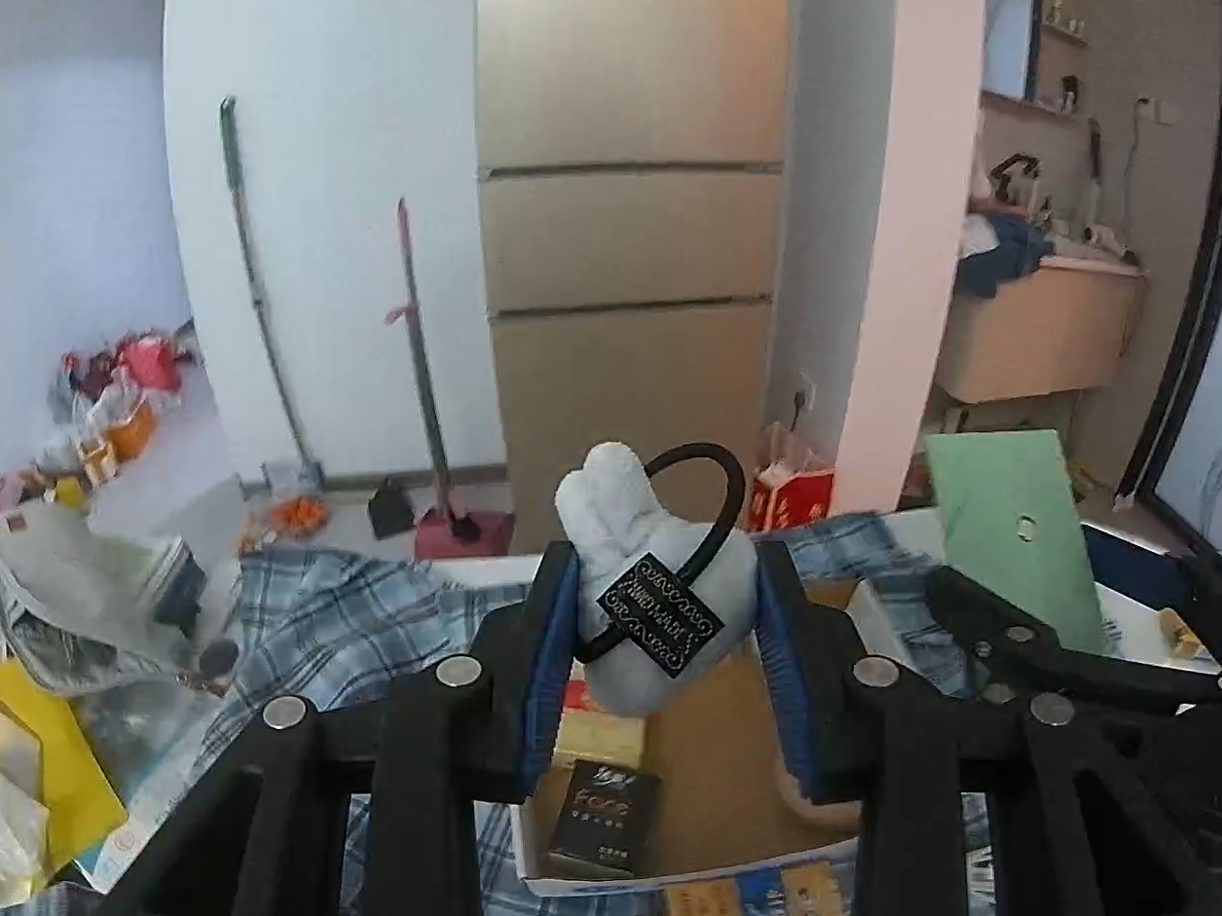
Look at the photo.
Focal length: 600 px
Input: How far does the small black packet at 604,817 lie from the point of view of this shot? A rough figure will do.
Output: approx. 256 millimeters
Input: Is the breadth of the black tag at 663,613 smaller than 50 millimeters? (yes/no)
Output: yes
Input: I'm trying to tell which is farther from the camera, the tall gold fridge at 633,134 or the open cardboard box at 715,777.
Output: the tall gold fridge
Input: Find the depth of the broom at 425,370. A rough figure will do.
Output: approx. 1202 millimeters
